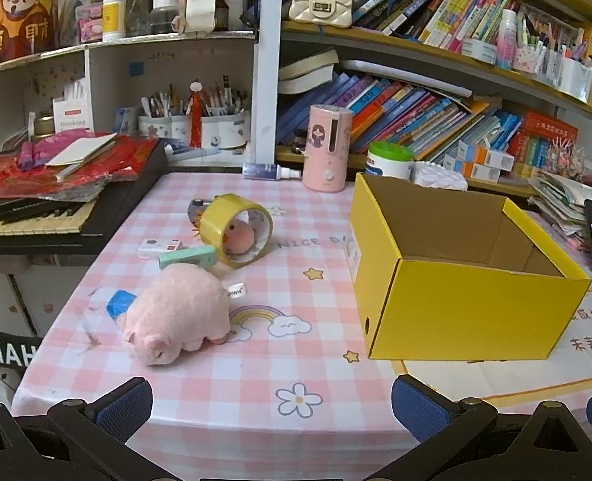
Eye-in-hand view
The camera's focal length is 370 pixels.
Query: Find an open yellow cardboard box. Give the pixel, then the depth in m. Not visible? Then just say 'N/A'.
Result: x=469, y=305, 0.309m
Query: I want the one farther from the camera, point x=102, y=283 or point x=563, y=464.
Result: Point x=102, y=283.
Query: Let me know the depth of the pink checked tablecloth at x=222, y=394. Not visible? Then just say 'N/A'.
Result: Roughly 0.291m.
Query: How far is point x=186, y=227 from me, looking through this camera?
Result: Roughly 0.546m.
